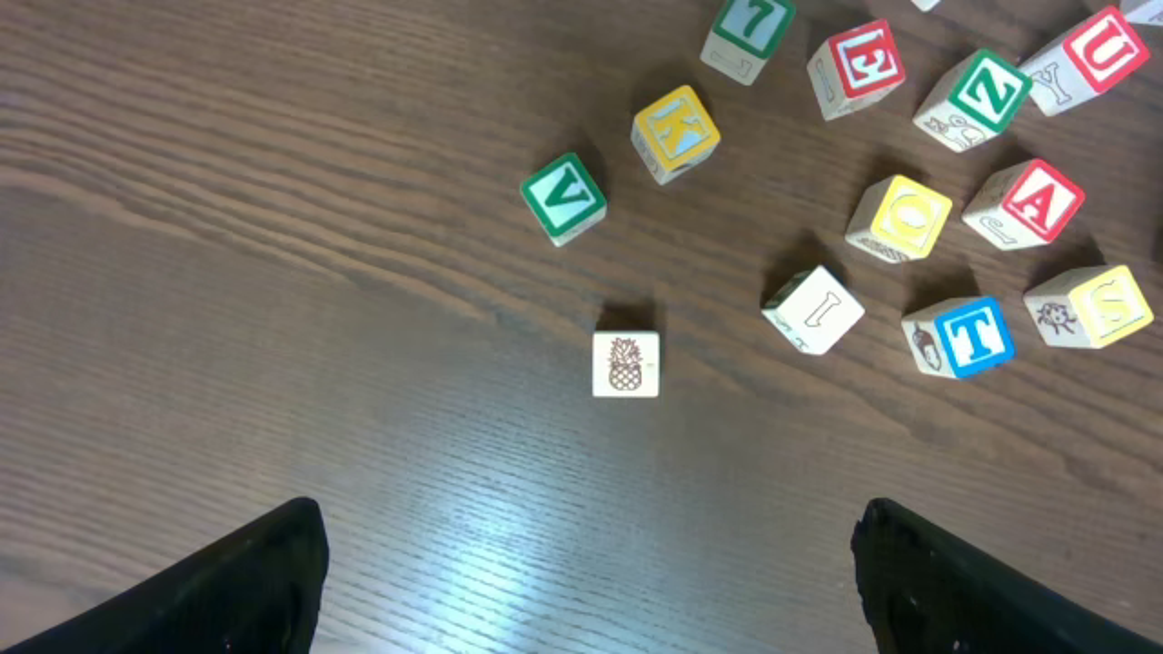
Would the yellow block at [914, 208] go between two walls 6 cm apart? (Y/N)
Y.

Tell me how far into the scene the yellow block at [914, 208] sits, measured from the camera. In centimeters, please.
26.8 cm.

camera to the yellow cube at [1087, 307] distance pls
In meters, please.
0.267 m.

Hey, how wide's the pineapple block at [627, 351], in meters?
0.030 m.

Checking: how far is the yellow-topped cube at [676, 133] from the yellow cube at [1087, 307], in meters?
0.204 m.

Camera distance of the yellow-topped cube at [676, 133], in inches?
10.6 in.

